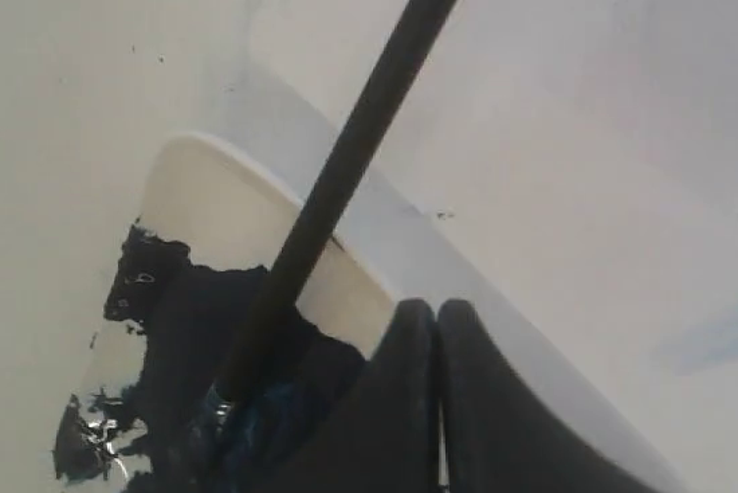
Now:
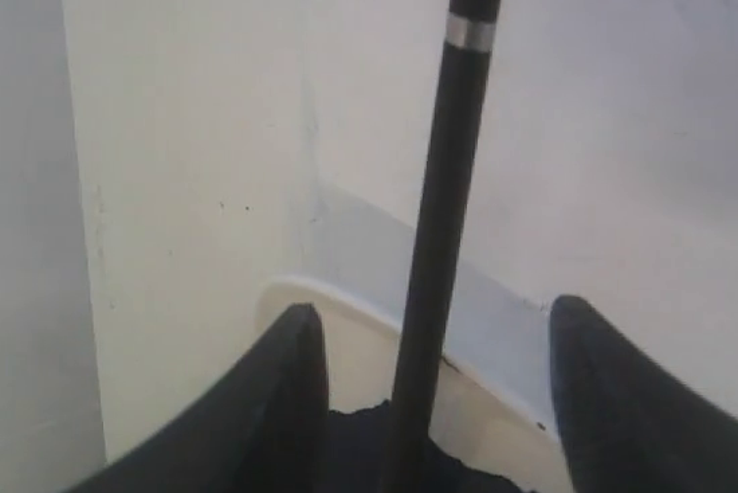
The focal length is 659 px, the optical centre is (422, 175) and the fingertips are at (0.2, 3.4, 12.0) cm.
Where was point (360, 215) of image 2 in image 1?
[282, 97]
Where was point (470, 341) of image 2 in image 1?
[358, 228]
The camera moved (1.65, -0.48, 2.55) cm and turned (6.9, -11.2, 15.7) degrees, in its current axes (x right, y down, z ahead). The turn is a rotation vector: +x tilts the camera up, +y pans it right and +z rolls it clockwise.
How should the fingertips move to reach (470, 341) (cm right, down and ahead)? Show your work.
Same point in image 1: (358, 228)
Lens distortion: small
Corrected for the turn = (358, 228) rotated by (-6.9, 11.2, -15.7) degrees = (514, 307)
Shift in x = 514 − 470 = 44 px
Pixels from centre = 514 − 422 = 92 px
Depth = (focal length × move right − pixels from centre × move ahead) ÷ shift = (659 × 1.65 − 92 × 2.55) ÷ 44 = (1087.35 − 234.6) ÷ 44 = 852.75 ÷ 44 = 19.4 cm
Right of the camera = (x − centre x) × depth ÷ focal length = (470 − 422) × 19.4 ÷ 659 = 1.4 cm
Down from the camera = (y − centre y) × depth ÷ focal length = (341 − 175) × 19.4 ÷ 659 = 4.9 cm
From the fingertips = (right, down, depth) − fingertips = (1.4, 4.9, 19.4) − (0.2, 3.4, 12.0) = (1.2, 1.5, 7.4) cm
Between the fingers? no
